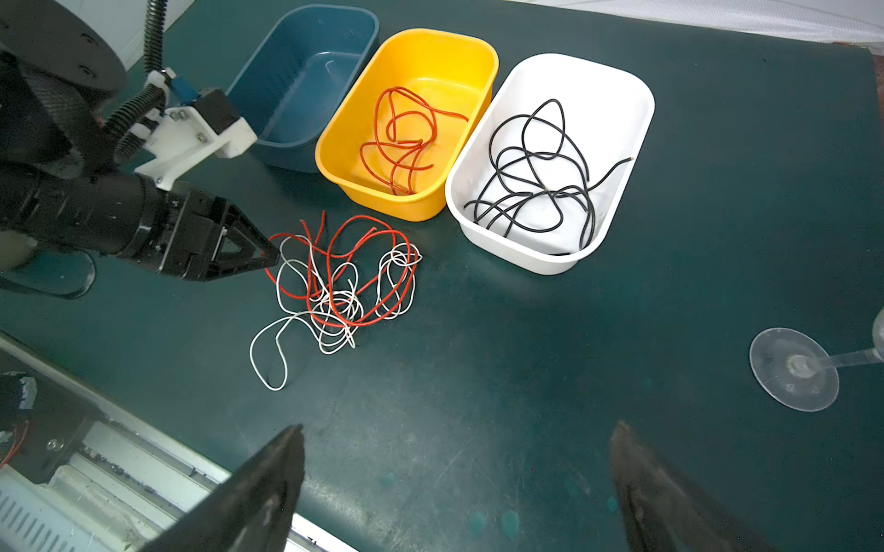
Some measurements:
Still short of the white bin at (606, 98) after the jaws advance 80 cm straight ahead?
no

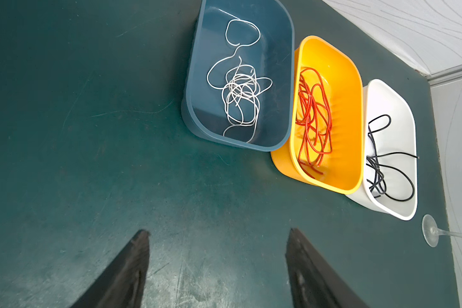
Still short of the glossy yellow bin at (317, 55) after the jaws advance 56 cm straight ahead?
no

